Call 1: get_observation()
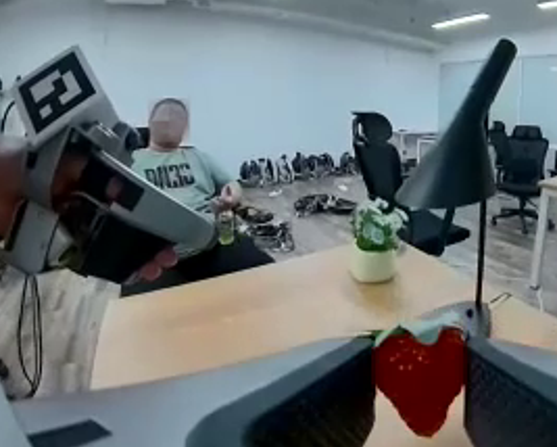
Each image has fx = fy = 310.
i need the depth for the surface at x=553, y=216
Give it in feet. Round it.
8
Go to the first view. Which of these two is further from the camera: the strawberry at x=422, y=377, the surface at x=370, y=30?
surface at x=370, y=30
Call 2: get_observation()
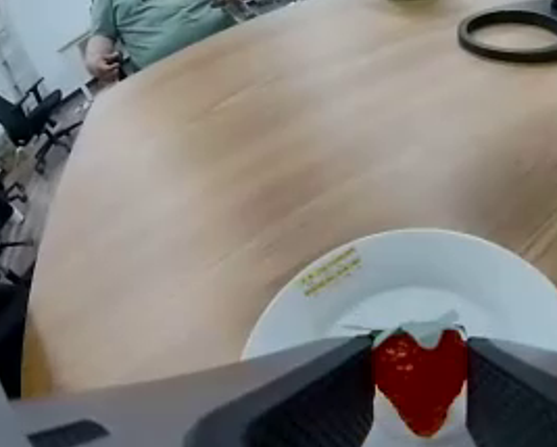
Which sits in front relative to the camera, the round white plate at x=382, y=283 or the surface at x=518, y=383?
surface at x=518, y=383
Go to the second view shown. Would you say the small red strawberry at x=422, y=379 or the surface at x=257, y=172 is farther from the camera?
surface at x=257, y=172
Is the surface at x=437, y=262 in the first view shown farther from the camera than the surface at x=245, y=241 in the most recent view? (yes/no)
yes
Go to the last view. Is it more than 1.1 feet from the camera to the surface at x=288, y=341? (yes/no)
no
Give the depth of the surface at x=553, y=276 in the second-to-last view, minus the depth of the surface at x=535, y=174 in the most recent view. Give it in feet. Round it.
5
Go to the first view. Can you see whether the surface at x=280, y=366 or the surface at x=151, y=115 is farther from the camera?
surface at x=151, y=115
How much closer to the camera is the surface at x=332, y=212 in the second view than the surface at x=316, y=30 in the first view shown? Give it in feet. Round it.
16
